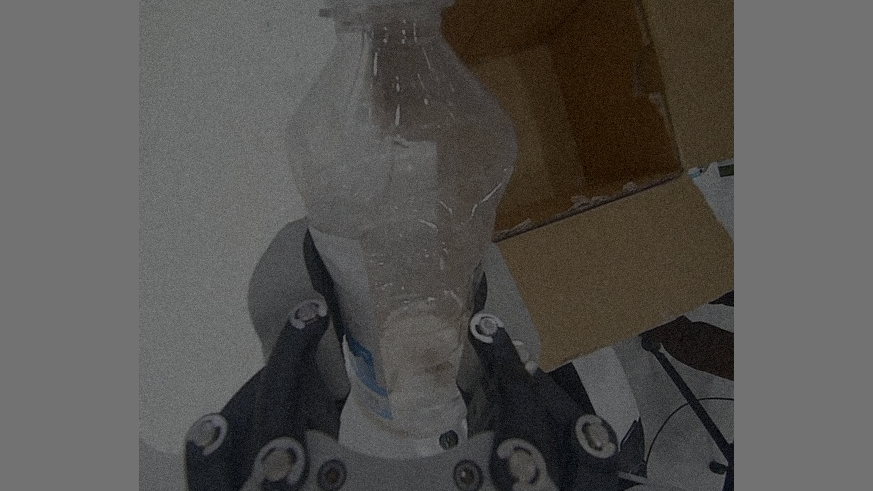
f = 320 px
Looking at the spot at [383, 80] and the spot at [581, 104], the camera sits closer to the spot at [383, 80].
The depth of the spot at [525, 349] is 98 millimeters.
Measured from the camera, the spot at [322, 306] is 91 millimeters away.
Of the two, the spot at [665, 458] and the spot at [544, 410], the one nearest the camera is the spot at [544, 410].
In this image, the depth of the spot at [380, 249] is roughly 91 millimeters.
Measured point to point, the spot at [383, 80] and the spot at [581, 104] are 428 millimeters apart.
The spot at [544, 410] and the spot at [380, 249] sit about 57 millimeters from each other.
